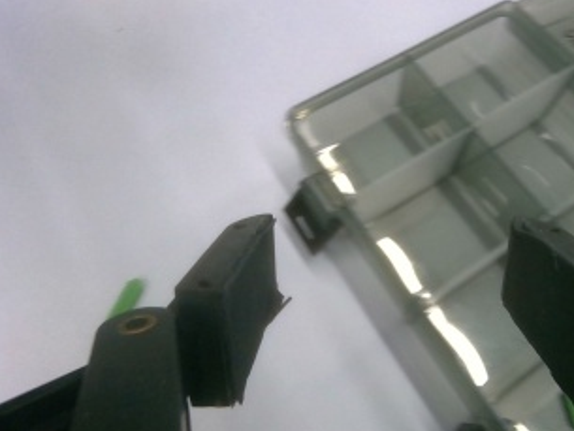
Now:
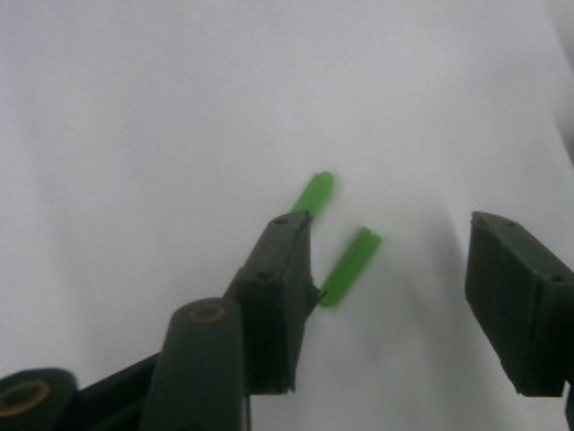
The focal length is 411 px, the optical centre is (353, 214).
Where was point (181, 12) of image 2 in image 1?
[39, 200]
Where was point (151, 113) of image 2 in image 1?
[18, 265]
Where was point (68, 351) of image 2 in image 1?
out of view
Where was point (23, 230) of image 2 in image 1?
out of view
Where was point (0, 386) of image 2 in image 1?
on the gripper
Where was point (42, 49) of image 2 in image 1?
out of view
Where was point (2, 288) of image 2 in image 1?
out of view
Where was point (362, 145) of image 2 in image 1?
[159, 256]
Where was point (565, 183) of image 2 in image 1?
[287, 252]
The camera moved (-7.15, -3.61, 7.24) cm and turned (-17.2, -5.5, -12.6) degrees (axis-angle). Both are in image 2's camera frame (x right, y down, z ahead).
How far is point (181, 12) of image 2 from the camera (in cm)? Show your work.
Same point in image 1: (39, 200)
Lens distortion: small
Without the rotation = (39, 200) rotated by (17.2, 5.5, 12.6) degrees = (99, 10)
Disparity in x = 99 - 181 = -82 px
Pixels from centre = 99 - 353 = -254 px
Depth = (focal length · move right - pixels from centre · move ahead) / disparity = (411 · (-7.15) - (-254) · 7.24) / (-82) = (-2938.65 - (-1838.96)) / (-82) = -1099.69 / (-82) = 13.4 cm
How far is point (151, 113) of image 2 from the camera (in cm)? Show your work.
Same point in image 1: (18, 265)
Lens distortion: small
Without the rotation = (18, 265) rotated by (17.2, 5.5, 12.6) degrees = (80, 74)
Disparity in x = 80 - 151 = -71 px
Pixels from centre = 80 - 353 = -273 px
Depth = (focal length · move right - pixels from centre · move ahead) / disparity = (411 · (-7.15) - (-273) · 7.24) / (-71) = (-2938.65 - (-1976.52)) / (-71) = -962.13 / (-71) = 13.6 cm
